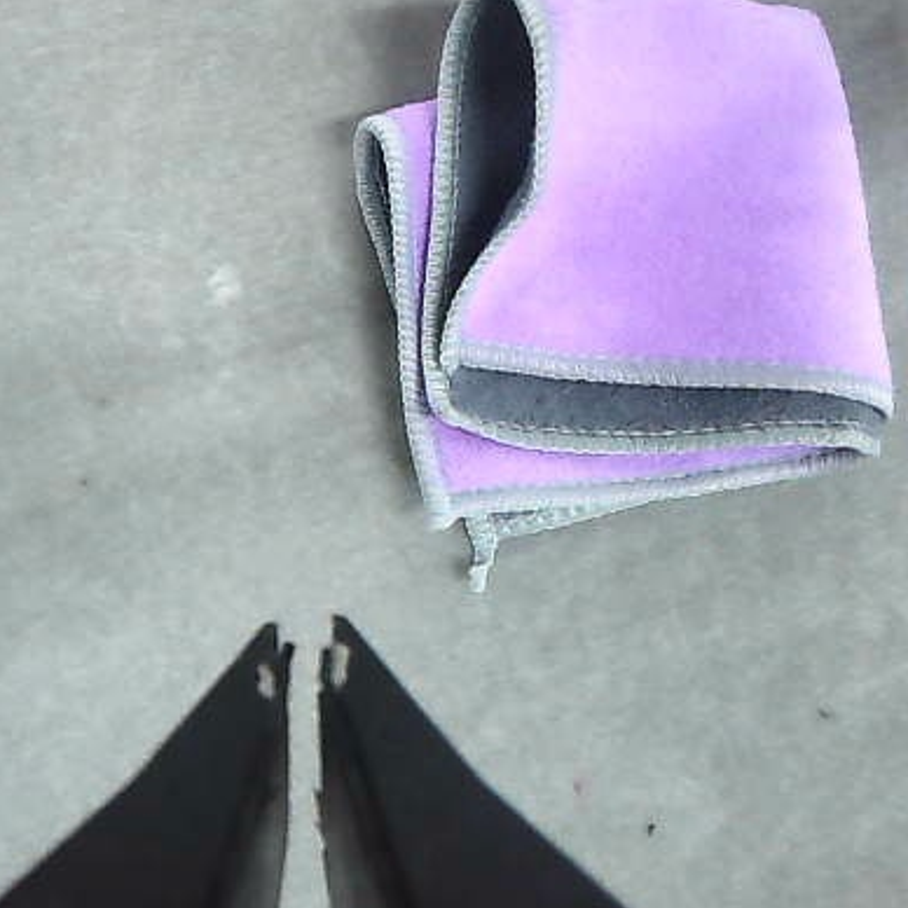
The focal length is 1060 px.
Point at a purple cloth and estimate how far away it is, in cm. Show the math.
Position in the image: (640, 331)
Endpoints: (394, 295), (859, 198)
Apparent size = √((859 - 394)² + (295 - 198)²) = 475 px
Real size ≈ 12.6 cm
Depth = focal length · real size / apparent size = 1060 · 12.6 / 475 = 28.1 cm
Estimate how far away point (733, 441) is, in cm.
26.5
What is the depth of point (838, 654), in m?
0.28
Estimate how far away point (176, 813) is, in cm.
8.3
